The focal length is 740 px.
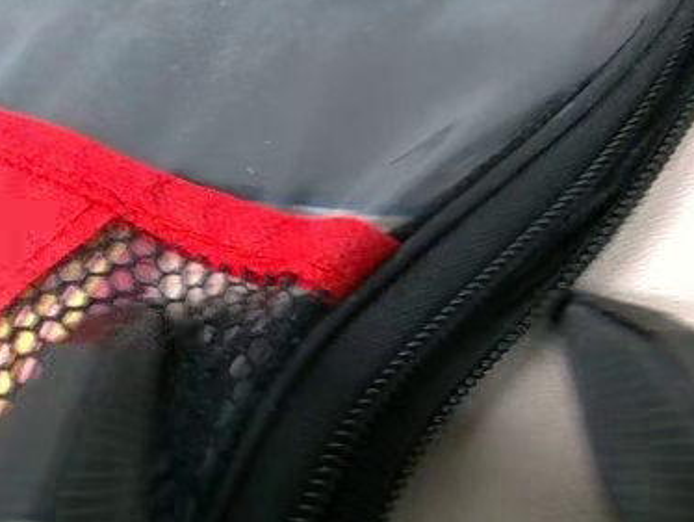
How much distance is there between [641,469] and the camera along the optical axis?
8.2 cm

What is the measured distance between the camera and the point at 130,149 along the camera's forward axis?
12.5 cm

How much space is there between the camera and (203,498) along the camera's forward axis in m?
0.084

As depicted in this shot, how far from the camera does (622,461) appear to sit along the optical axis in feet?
0.276

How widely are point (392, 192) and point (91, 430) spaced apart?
0.163 feet

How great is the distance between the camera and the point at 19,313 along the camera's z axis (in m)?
0.100

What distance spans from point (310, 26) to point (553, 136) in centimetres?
4.1

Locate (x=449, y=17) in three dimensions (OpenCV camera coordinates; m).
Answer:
(0.015, -0.035, 0.108)

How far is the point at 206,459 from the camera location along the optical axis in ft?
0.281

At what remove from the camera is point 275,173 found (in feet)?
0.346

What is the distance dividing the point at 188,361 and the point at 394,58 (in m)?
0.052

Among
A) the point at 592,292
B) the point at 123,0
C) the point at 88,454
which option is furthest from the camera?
the point at 123,0

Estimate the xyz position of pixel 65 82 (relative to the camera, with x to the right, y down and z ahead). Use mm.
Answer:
(-53, -33, 134)

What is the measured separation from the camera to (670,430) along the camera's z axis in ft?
0.250

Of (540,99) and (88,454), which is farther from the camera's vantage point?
(540,99)

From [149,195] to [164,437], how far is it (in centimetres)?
3.6

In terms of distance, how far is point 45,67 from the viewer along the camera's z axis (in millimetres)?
136

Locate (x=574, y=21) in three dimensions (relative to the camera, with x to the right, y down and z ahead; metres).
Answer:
(0.031, -0.033, 0.102)

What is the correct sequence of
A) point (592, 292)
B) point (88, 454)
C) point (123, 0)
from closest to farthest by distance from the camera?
point (88, 454) < point (592, 292) < point (123, 0)

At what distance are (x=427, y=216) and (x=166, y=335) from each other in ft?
0.121

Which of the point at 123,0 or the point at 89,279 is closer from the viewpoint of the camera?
the point at 89,279
